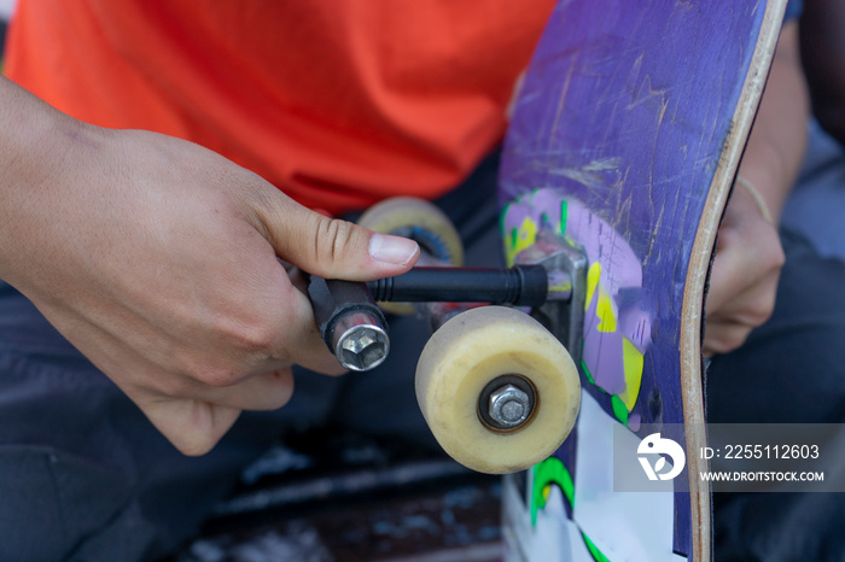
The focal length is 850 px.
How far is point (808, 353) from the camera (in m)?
0.383
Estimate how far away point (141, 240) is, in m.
0.281
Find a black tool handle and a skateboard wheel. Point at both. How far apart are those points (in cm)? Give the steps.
Black tool handle: at (466, 285), depth ≈ 29.1 cm
Skateboard wheel: at (497, 390), depth ≈ 26.3 cm
Offset across the image ≈ 3.3 cm
Depth offset = 29.1 − 26.3 = 2.8 cm
Distance = √(offset across the image² + depth offset²) = √(3.3² + 2.8²) = 4.3 cm
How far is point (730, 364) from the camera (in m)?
0.401
